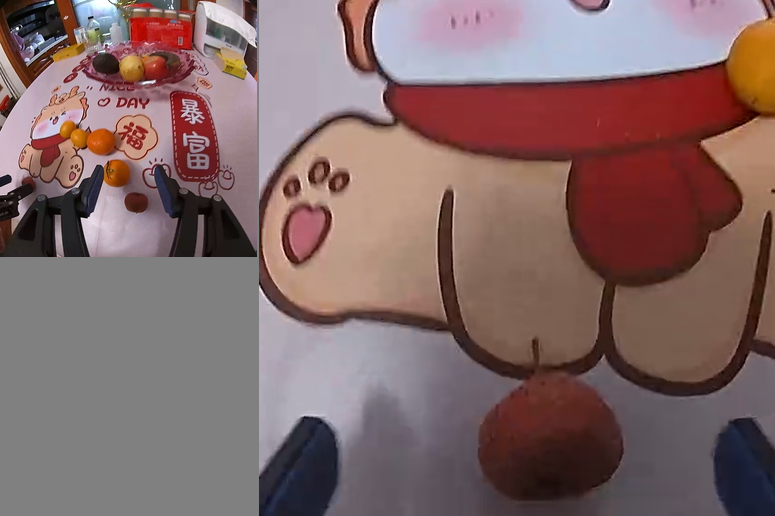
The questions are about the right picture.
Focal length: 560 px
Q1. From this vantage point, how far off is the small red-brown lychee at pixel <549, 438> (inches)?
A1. 4.6 in

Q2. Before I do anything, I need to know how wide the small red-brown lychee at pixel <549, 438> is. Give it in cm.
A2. 3.2 cm

